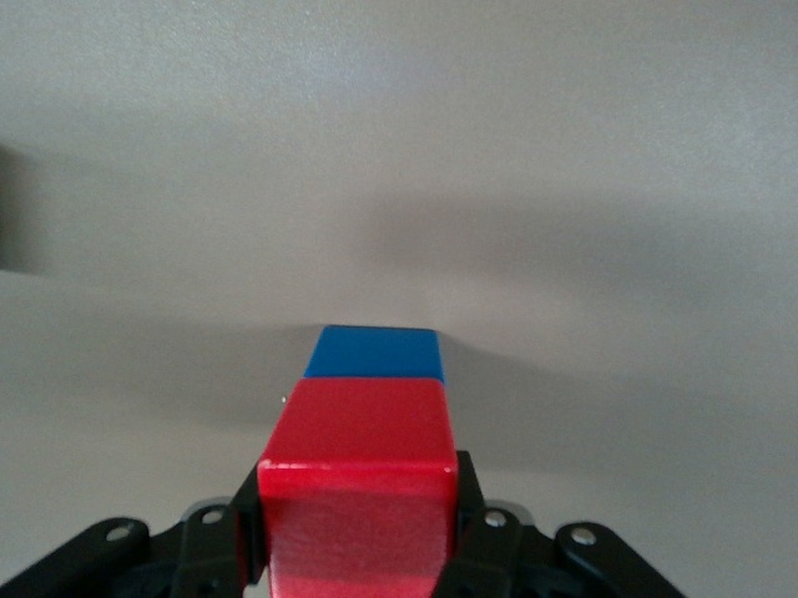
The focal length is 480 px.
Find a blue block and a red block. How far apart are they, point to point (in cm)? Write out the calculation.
Blue block: at (353, 351), depth ≈ 18.6 cm
Red block: at (358, 464), depth ≈ 12.2 cm
Difference in the image plane ≈ 2.3 cm
Depth difference = 18.6 − 12.2 = 6.4 cm
Distance = √(difference in the image plane² + depth difference²) = √(2.3² + 6.4²) = 6.8 cm
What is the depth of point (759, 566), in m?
0.24
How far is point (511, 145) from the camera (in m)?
0.18
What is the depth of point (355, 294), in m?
0.20
